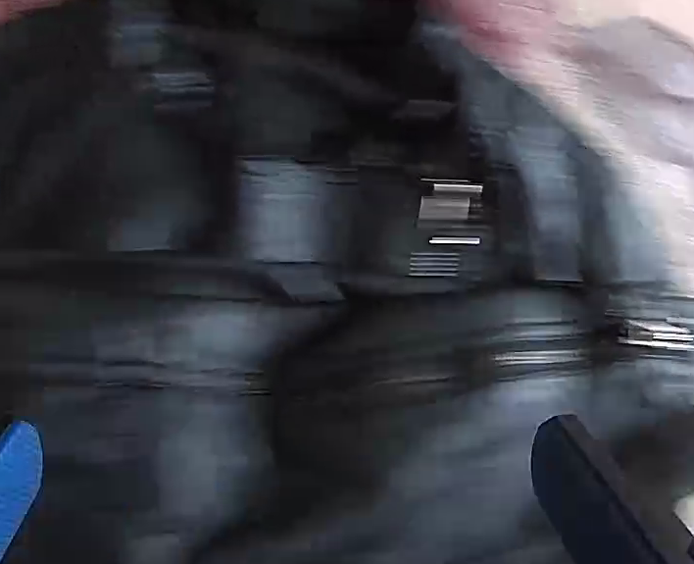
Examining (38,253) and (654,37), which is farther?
(654,37)

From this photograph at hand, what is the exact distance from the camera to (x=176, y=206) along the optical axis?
22.9cm

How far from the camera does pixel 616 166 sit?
31.5cm

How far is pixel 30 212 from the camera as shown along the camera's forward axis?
0.692 feet

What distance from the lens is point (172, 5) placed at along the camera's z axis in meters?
0.252

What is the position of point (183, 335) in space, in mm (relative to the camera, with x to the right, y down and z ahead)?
(-60, 20, 217)

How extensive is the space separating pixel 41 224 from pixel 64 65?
0.076 metres

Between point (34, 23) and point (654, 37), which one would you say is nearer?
point (34, 23)

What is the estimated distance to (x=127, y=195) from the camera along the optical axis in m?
0.224

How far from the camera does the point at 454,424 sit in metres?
0.227

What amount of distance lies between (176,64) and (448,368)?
17.1 cm

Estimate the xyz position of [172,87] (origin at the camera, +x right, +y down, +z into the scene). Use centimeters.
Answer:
(-7.4, -8.3, 24.2)

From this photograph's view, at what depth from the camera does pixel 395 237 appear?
0.813 feet

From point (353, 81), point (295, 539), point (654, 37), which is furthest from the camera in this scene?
point (654, 37)

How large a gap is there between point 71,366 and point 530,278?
0.619 ft

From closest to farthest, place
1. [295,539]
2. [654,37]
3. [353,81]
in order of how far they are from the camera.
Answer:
[295,539] → [353,81] → [654,37]

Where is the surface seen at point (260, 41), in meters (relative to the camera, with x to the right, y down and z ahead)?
(-0.038, -0.108, 0.257)

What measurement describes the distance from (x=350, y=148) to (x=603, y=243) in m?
0.128

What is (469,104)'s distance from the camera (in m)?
0.271

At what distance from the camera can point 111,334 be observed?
209 mm

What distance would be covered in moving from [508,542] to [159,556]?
0.135m

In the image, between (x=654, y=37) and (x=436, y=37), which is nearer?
(x=436, y=37)

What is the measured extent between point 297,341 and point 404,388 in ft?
0.146
